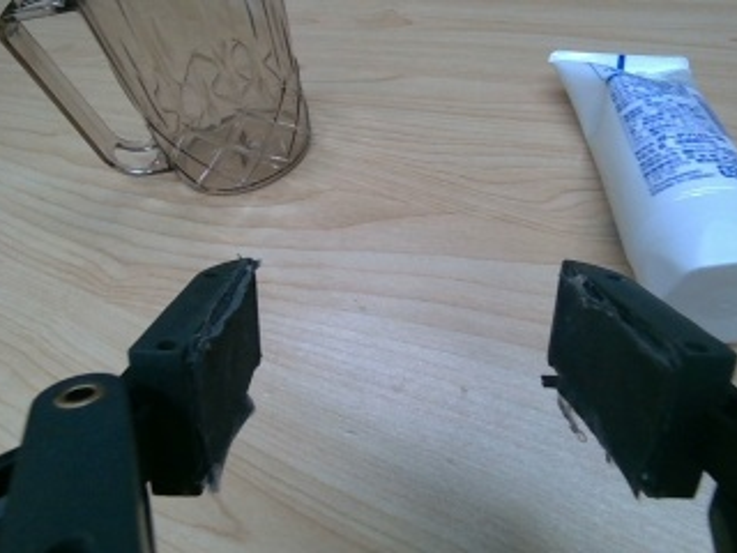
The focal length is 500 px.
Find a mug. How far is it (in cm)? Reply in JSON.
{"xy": [199, 51], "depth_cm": 17.9}
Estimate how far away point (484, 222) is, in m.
0.196
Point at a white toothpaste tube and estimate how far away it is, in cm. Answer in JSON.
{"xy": [712, 259], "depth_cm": 12.5}
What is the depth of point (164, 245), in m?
0.217
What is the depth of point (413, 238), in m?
0.197
